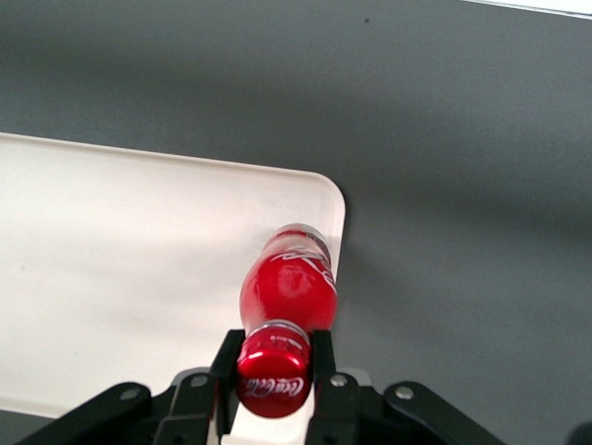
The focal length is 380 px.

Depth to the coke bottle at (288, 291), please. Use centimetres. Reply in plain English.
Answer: As far as I can tell, the coke bottle at (288, 291) is 16.6 centimetres from the camera.
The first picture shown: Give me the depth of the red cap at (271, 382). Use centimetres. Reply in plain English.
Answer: The red cap at (271, 382) has a depth from the camera of 12.4 centimetres.
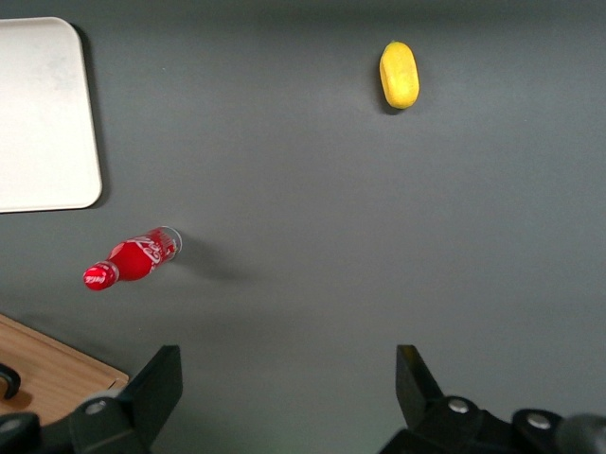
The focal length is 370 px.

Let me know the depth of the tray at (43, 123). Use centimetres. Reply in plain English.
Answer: The tray at (43, 123) sits 52.6 centimetres from the camera.
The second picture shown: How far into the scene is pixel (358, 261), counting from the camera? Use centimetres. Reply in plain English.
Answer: The z-distance from the camera to pixel (358, 261) is 56.0 centimetres.
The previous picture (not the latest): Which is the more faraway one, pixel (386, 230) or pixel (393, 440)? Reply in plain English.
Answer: Of pixel (386, 230) and pixel (393, 440), the one with the larger depth is pixel (386, 230).
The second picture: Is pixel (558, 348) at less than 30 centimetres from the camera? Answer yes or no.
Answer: no
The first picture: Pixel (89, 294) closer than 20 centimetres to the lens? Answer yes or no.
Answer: no
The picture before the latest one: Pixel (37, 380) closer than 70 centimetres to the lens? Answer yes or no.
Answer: yes
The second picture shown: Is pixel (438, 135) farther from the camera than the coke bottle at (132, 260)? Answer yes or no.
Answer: yes
